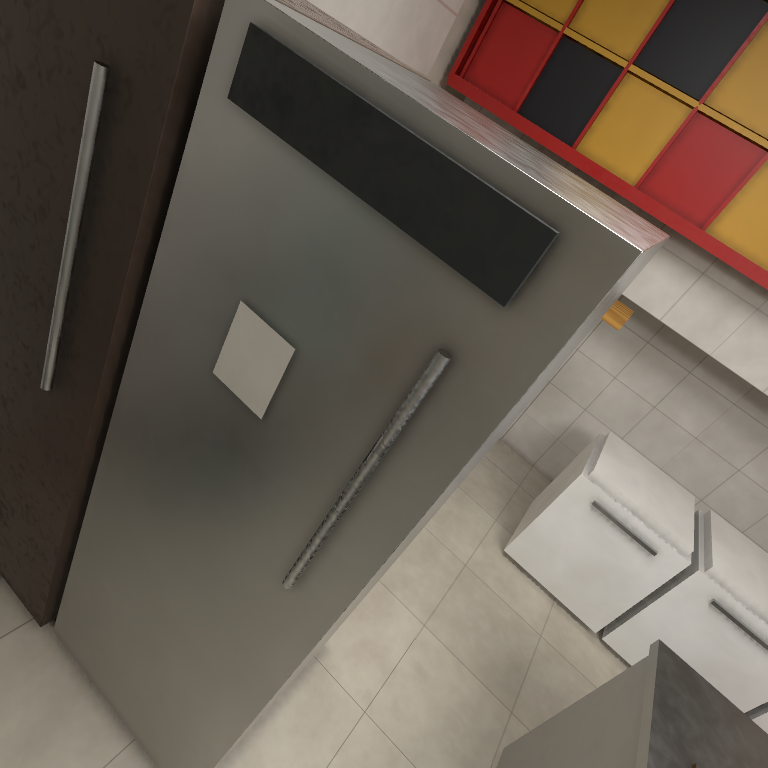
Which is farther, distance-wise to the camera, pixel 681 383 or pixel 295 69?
pixel 681 383

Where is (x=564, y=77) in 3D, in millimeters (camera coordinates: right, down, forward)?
(886, -1504, 2531)

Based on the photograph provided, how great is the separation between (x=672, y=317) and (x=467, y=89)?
63.88 inches

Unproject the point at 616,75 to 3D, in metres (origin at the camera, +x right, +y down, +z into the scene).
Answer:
(1.092, -1.449, 2.422)

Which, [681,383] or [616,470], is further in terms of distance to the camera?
[681,383]

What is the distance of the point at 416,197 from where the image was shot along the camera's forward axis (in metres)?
0.631

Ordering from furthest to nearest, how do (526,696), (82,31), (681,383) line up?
(681,383) → (526,696) → (82,31)

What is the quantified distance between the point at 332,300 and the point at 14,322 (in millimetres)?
916

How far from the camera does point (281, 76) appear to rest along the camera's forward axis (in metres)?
0.682

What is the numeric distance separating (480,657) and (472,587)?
1.185 feet

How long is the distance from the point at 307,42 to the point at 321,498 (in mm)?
675

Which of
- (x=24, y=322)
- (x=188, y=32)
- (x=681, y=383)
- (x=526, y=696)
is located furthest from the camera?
(x=681, y=383)

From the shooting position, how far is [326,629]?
96.6 centimetres

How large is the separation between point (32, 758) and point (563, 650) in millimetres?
2253

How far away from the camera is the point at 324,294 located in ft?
2.517

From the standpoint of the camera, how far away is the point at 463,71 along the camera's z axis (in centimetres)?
274.1

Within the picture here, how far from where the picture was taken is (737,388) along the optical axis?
3.066 metres

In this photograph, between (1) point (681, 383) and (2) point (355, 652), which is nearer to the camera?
(2) point (355, 652)

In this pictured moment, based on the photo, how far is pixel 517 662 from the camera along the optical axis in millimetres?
2424

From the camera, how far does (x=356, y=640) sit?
6.958 feet

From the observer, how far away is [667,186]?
7.985 ft

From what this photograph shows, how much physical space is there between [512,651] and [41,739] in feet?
6.208

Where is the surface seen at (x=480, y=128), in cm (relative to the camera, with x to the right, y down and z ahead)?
(15.0, -39.6, 80.0)
